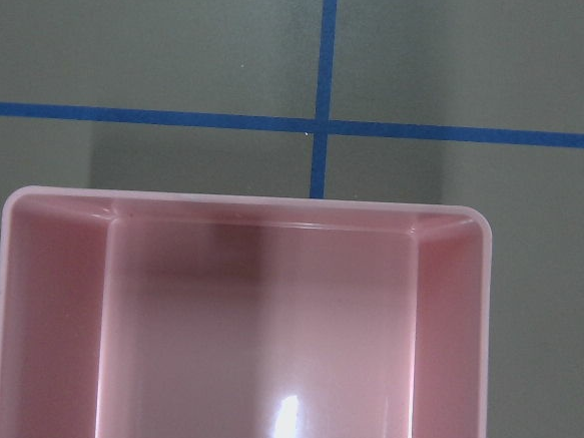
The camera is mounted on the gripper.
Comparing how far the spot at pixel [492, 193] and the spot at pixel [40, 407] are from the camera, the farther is the spot at pixel [492, 193].
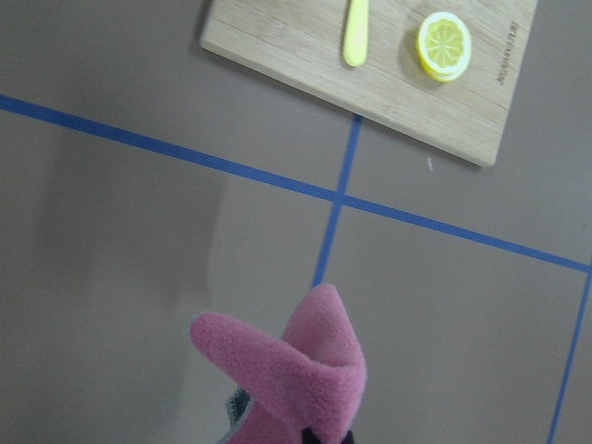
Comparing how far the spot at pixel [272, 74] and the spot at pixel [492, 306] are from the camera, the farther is the spot at pixel [492, 306].
